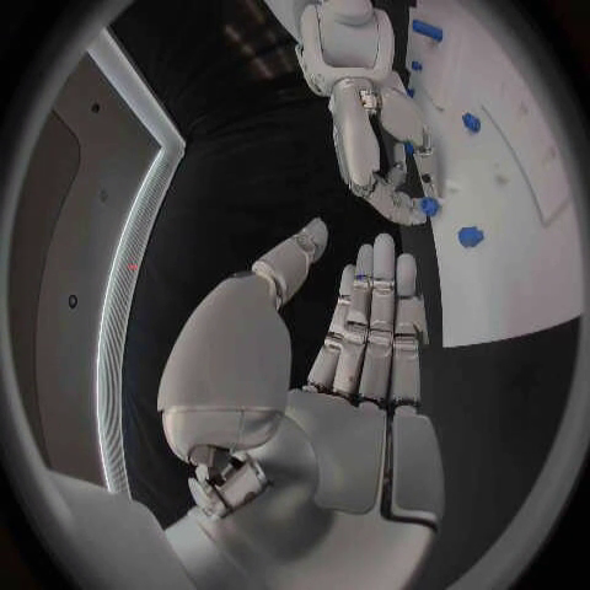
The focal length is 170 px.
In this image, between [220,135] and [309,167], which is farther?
[220,135]

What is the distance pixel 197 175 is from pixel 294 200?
1.011m

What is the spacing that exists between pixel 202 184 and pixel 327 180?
38.41 inches

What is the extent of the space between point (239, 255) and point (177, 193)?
1038mm

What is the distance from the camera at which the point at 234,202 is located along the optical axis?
912 millimetres

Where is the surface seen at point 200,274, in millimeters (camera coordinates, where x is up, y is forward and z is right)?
(100, 877, -561)

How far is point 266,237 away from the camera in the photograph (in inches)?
31.09

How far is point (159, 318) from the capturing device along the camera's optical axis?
36.57 inches

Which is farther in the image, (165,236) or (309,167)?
(165,236)

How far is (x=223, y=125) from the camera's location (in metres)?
1.176

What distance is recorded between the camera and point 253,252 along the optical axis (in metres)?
0.794

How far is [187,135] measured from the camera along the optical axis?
4.104 ft

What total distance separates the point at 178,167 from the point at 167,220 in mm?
621

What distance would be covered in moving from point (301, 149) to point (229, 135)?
2.608ft

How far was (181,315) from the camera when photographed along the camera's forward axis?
2.861 feet

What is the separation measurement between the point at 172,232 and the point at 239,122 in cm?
96.8

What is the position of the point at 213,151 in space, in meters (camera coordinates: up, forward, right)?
(1.008, 1.139, -0.731)

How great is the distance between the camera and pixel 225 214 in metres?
0.912

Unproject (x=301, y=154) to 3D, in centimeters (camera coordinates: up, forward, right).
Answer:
(65.8, 83.5, 2.7)

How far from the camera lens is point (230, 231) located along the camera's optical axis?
87.2 centimetres
